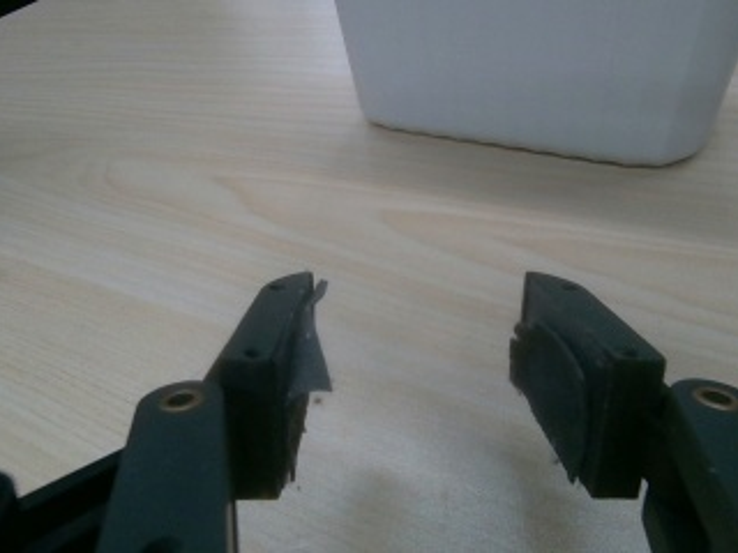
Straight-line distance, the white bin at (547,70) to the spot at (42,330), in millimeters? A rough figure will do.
200 millimetres
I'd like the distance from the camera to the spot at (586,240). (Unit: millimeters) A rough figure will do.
163 millimetres
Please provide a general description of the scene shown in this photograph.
Two black gripper fingers with worn, ragged inner pads extend into view above a pale surface with a wood-grain pattern. The gripper is open, and nothing is held between its fingers. Beyond it, the lower part of a smooth white object with rounded corners is visible at the top of the view.
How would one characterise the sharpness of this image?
Somewhat soft and slightly blurred
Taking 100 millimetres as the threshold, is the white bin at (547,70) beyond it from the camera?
yes
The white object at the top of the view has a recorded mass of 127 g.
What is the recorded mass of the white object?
127 g
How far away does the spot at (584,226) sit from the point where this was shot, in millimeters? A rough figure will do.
167 millimetres
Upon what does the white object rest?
A pale wood-grain surface
